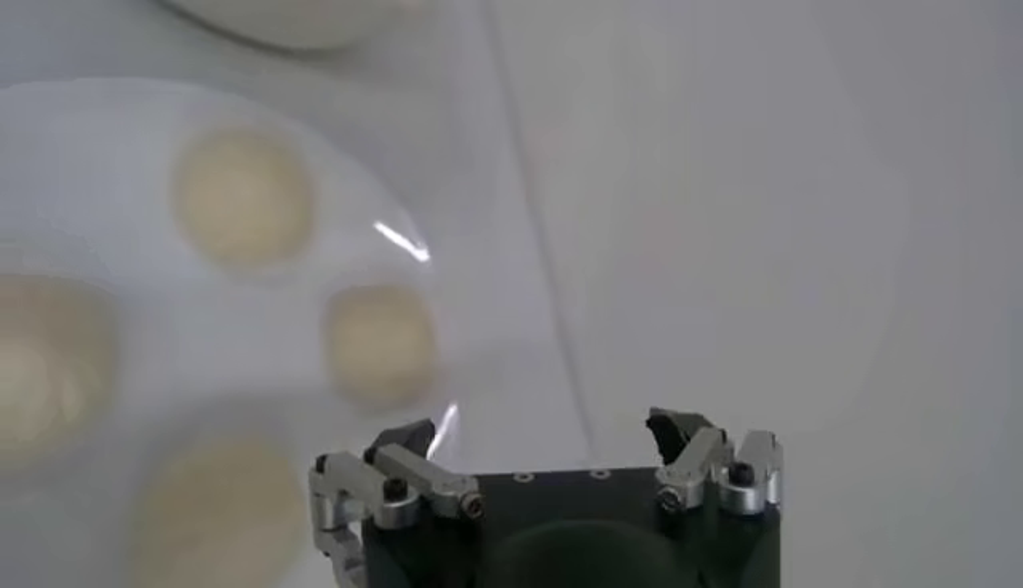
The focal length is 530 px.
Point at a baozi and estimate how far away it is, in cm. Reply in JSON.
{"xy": [379, 342], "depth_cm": 39.3}
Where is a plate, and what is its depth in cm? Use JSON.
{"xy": [130, 294], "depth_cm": 27.8}
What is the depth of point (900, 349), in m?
0.366
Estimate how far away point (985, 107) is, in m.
0.336
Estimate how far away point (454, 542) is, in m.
0.135
